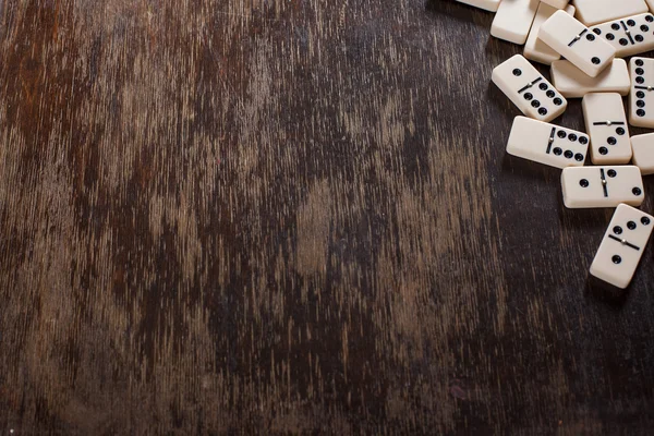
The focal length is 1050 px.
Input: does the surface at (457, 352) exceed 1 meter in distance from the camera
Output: No
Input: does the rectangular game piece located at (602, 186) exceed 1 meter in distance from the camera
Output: No
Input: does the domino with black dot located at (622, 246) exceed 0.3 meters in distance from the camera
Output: Yes
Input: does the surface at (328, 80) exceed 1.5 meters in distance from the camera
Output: No
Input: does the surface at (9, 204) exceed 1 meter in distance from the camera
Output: No
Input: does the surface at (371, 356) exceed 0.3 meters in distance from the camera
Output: Yes
